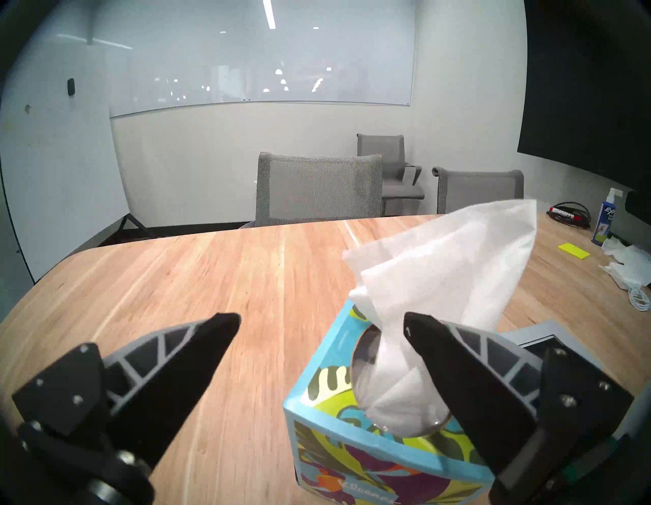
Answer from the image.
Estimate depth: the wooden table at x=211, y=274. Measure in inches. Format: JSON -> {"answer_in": 18.3}
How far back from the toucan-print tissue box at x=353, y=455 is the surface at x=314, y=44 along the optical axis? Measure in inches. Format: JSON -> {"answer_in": 67.2}
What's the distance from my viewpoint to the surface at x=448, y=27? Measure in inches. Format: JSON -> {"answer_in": 55.2}
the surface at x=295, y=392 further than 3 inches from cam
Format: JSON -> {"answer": true}
